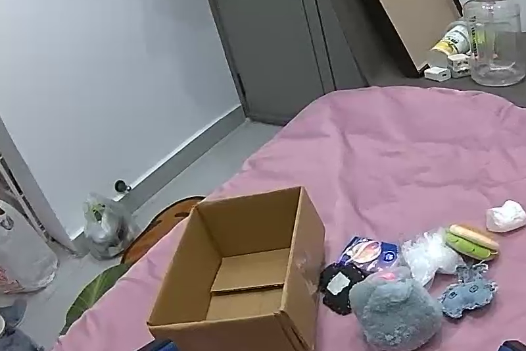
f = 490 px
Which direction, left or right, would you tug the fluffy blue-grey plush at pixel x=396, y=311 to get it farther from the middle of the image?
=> right
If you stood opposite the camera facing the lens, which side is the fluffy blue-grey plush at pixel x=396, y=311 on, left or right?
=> left
